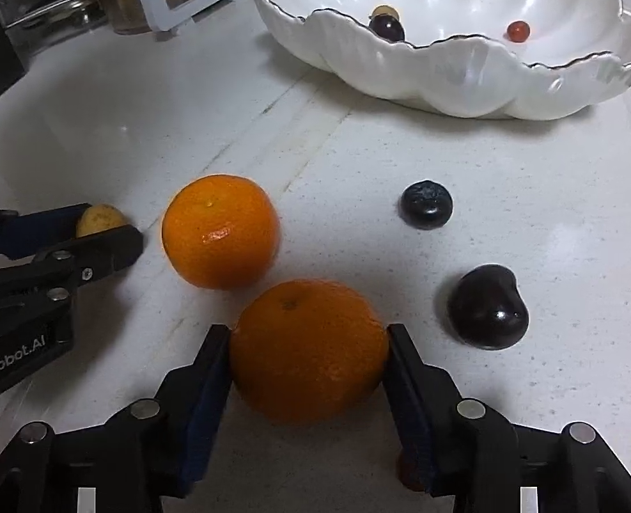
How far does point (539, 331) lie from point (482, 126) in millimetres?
126

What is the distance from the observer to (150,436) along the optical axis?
0.071m

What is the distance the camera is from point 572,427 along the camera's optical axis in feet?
0.222

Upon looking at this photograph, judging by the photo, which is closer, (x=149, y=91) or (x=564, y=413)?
(x=564, y=413)

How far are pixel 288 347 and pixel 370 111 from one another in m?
0.166

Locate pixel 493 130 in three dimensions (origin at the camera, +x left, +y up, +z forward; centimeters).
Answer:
(-10.3, 7.1, 20.1)

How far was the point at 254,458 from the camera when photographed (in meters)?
0.116

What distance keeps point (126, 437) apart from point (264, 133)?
18.4 centimetres

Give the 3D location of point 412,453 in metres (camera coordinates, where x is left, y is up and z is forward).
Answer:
(-0.023, -0.047, 0.083)

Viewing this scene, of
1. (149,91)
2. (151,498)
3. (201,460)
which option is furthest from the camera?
(149,91)

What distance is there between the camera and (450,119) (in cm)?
20.9

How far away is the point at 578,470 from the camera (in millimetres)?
56

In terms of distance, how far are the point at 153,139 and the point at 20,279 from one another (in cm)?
15.3

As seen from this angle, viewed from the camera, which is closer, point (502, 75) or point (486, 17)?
point (502, 75)

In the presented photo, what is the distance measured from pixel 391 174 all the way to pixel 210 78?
16.8cm

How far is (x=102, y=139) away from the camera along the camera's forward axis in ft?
0.771

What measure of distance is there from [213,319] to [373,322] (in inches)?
2.68

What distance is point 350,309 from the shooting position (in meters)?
0.107

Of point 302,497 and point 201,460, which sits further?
point 302,497

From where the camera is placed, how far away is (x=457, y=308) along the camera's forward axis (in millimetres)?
125

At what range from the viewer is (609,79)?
13.5 cm

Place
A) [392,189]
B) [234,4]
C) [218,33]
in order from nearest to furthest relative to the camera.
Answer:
1. [392,189]
2. [218,33]
3. [234,4]

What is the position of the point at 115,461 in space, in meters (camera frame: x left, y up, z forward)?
(0.037, -0.040, 0.060)
